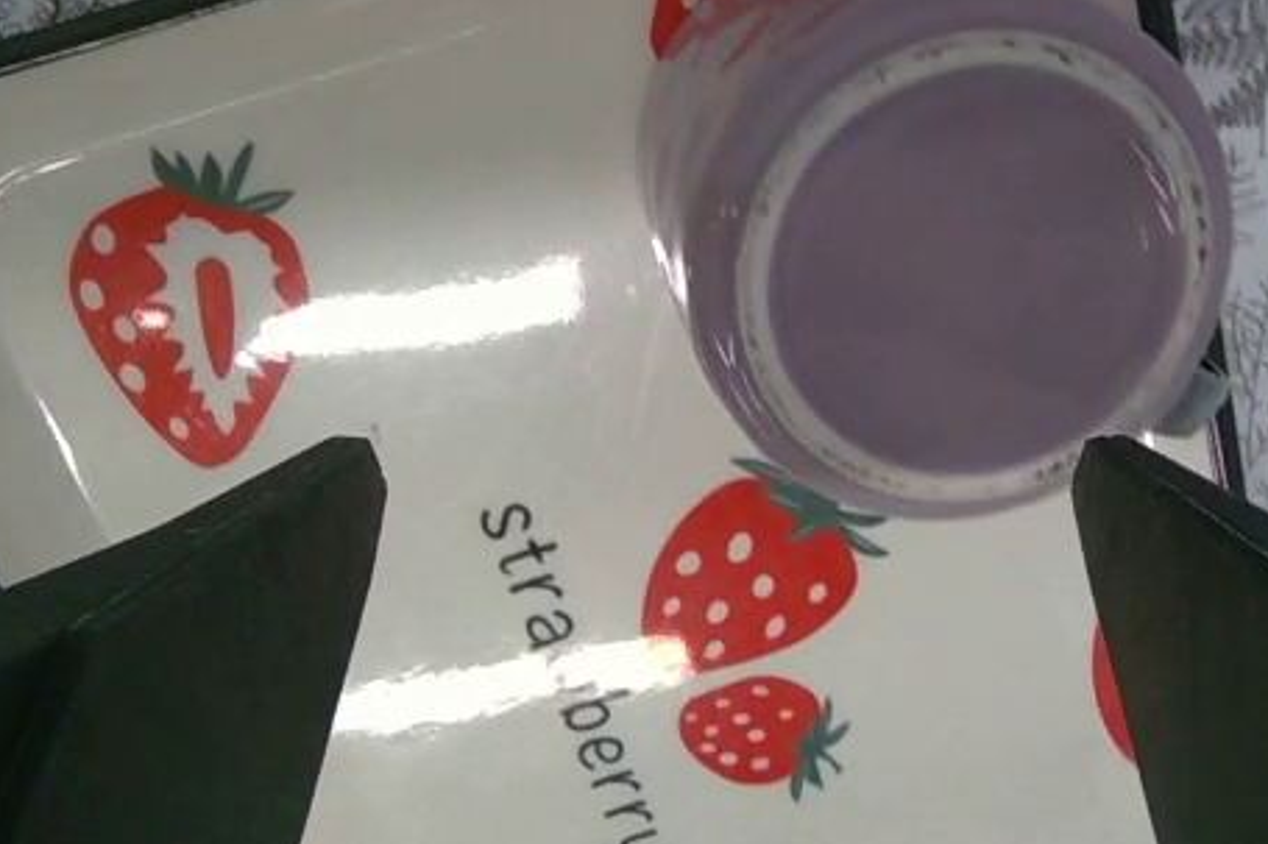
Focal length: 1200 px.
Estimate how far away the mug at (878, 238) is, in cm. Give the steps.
Physical span ≈ 7.9 cm
Edge pixels: (683, 316), (1206, 107)
Span in the image = √((1206 − 683)² + (316 − 107)²) = 563 px
Depth = focal length × physical span / span in the image = 1200 × 7.9 / 563 = 16.8 cm
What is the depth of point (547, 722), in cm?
28.5
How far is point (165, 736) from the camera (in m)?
0.09
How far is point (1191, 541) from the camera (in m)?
0.11
